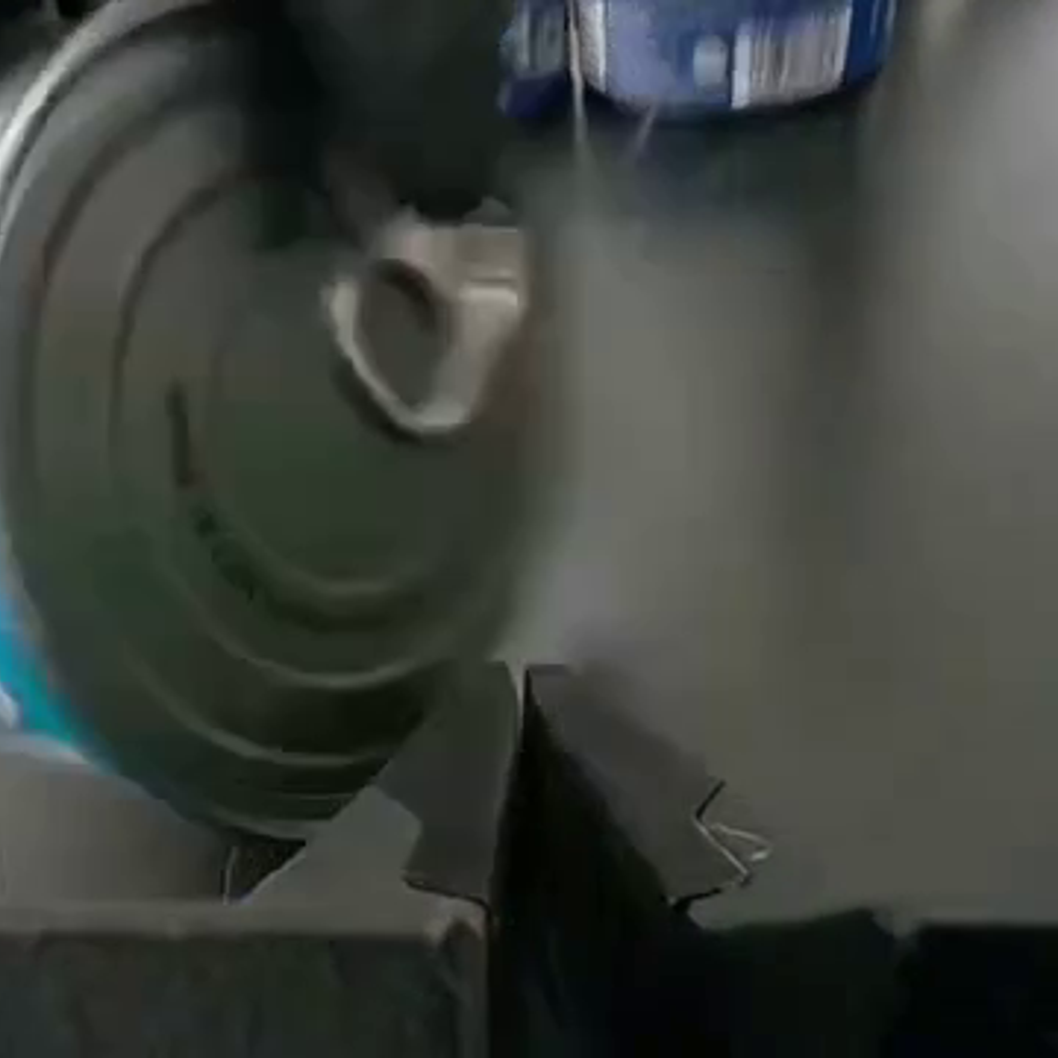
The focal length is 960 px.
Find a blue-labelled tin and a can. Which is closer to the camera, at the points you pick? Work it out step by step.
Blue-labelled tin: at (680, 57), depth ≈ 23.3 cm
Can: at (183, 515), depth ≈ 10.1 cm
Depths: 10.1 < 23.3
Answer: can
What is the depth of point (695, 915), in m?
0.057
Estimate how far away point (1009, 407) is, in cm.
15.5
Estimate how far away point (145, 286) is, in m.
0.097
